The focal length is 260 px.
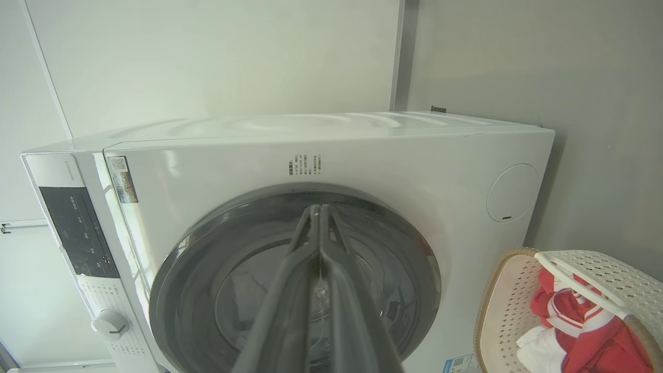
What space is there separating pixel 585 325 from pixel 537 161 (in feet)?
0.865

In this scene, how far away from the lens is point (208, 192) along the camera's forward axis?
0.373 m

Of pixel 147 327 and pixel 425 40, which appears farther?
pixel 425 40

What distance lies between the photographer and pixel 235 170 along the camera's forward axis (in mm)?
368

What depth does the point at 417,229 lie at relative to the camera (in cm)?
44.3

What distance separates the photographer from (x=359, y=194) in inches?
15.37

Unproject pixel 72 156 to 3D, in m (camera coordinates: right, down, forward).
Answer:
(-0.401, -0.077, 0.376)

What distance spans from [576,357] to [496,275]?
14.5 cm

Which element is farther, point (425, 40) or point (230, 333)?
point (425, 40)

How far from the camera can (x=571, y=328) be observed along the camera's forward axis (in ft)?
1.157

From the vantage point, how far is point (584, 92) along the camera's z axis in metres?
0.396

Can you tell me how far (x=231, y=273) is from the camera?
0.436 meters

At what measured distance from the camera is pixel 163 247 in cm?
39.2

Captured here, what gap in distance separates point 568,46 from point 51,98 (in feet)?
4.414

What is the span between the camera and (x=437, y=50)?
80.0cm

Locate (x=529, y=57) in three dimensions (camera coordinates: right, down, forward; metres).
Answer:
(0.394, -0.296, 0.493)

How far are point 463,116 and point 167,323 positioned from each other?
0.772 metres

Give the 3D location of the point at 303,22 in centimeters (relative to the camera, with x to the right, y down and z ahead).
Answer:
(-9.4, -59.7, 81.7)

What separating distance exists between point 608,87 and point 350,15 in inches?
29.27

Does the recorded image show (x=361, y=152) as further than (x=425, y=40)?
No

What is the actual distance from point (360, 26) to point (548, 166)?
0.722 metres
